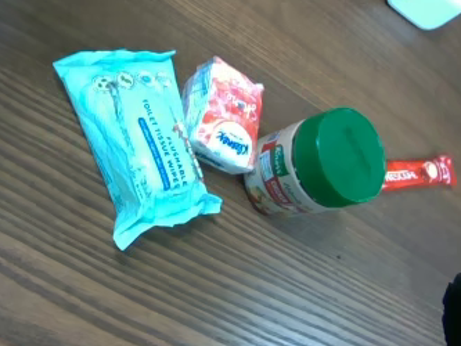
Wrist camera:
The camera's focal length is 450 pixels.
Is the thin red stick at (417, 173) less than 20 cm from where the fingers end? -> no
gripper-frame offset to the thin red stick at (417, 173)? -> right: 20.8 cm, then down: 15.9 cm, then forward: 32.8 cm
